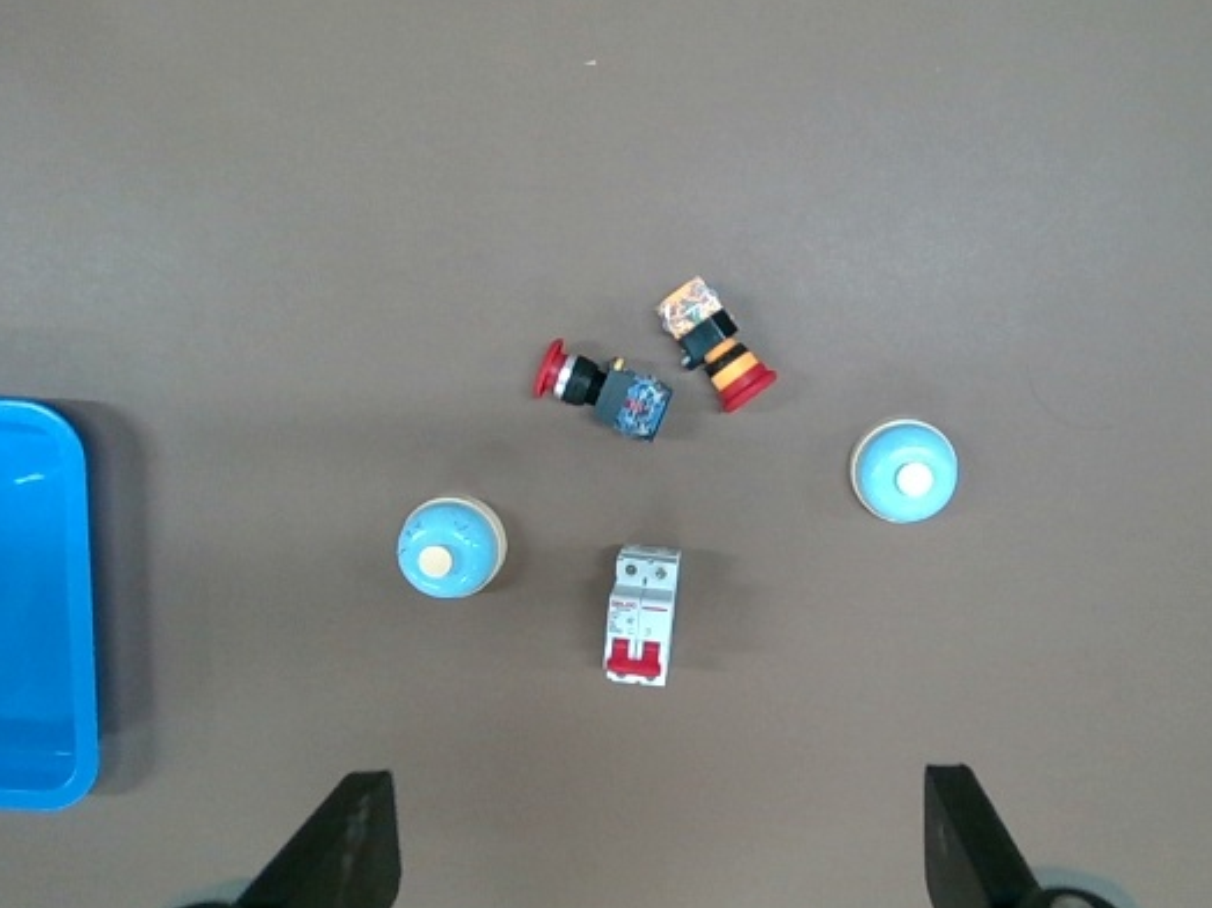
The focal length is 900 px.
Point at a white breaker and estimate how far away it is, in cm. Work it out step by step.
Pixel: (645, 598)
Endpoints: (634, 681), (647, 548)
Size in the image = √((647 − 634)² + (681 − 548)²) = 134 px
Actual size ≈ 7.7 cm
Depth = focal length × actual size / size in the image = 900 × 7.7 / 134 = 51.7 cm
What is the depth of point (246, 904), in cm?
11.5
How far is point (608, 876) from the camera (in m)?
0.599
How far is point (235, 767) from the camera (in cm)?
59.3
